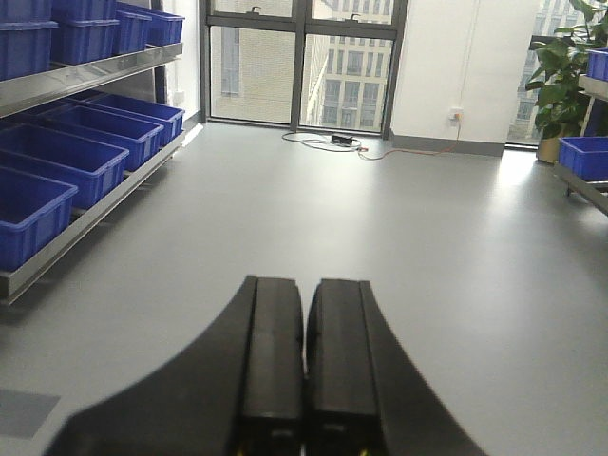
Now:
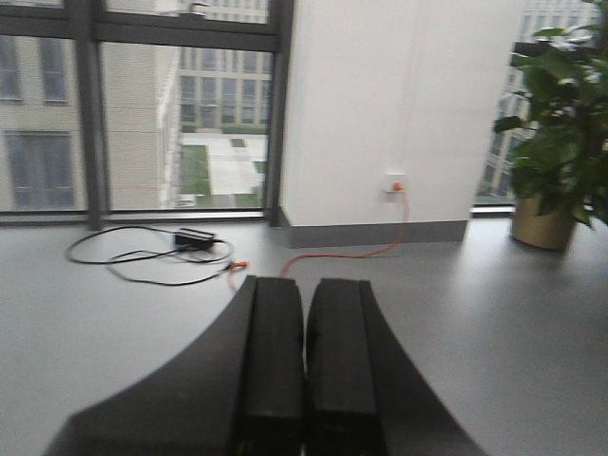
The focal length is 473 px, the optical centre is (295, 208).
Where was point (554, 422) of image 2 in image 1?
[554, 419]
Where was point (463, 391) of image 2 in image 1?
[464, 389]
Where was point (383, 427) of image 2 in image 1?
on the gripper
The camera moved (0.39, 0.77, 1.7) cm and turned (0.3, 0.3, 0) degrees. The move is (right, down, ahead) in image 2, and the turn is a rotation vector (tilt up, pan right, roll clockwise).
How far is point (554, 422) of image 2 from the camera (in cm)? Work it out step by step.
Match in image 1: (554, 419)
Lens distortion: small
Corrected for the turn = (554, 419) rotated by (-0.3, -0.3, 0) degrees = (551, 421)
Parallax in x = 551 - 554 = -3 px, too small to triangulate
Depth ~ 127.7 cm
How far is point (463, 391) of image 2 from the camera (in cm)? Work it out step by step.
Match in image 1: (464, 389)
Lens distortion: small
Corrected for the turn = (464, 389) rotated by (-0.3, -0.3, 0) degrees = (462, 392)
Parallax in x = 462 - 463 = -1 px, too small to triangulate
Depth ~ 135.5 cm
